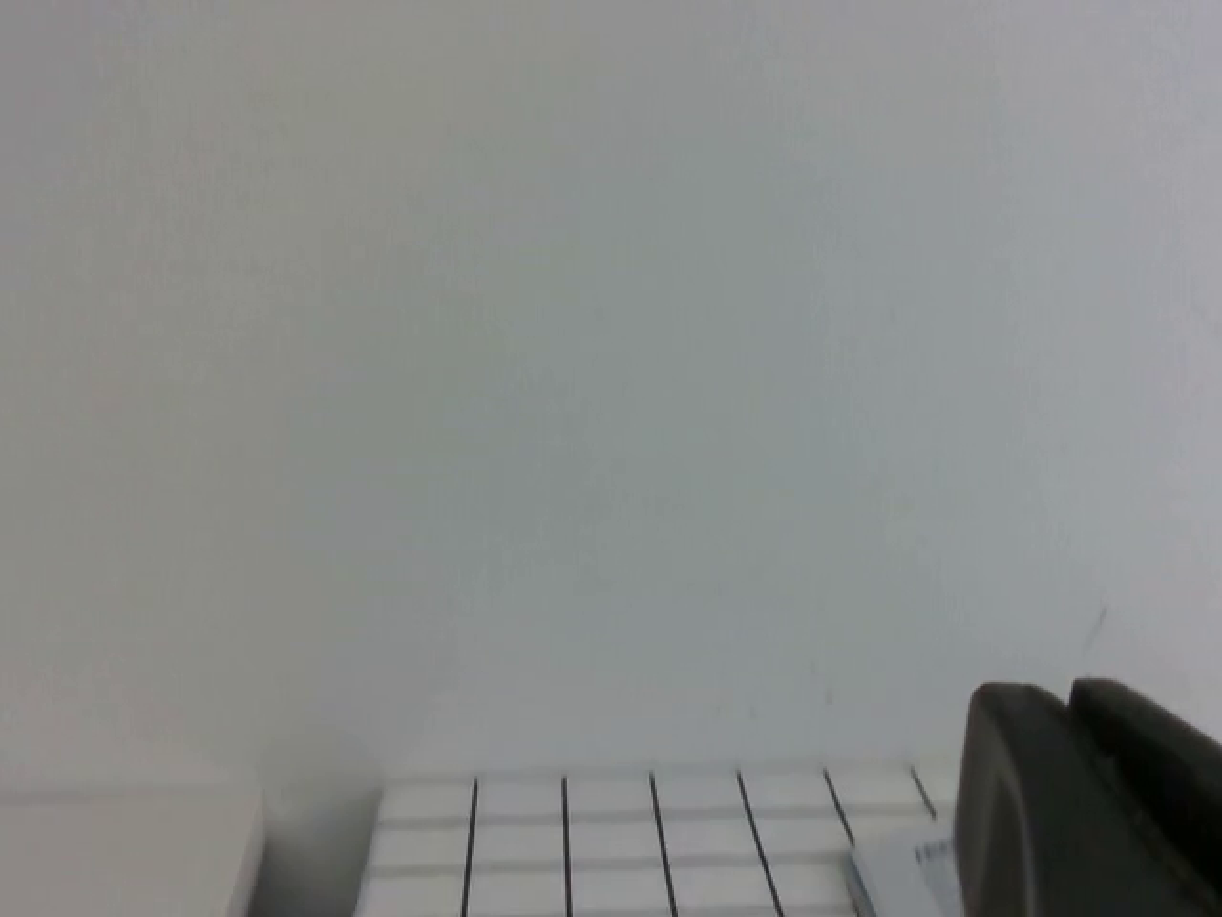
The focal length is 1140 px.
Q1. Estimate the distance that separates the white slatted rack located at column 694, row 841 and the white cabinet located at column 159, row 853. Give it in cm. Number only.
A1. 26.9

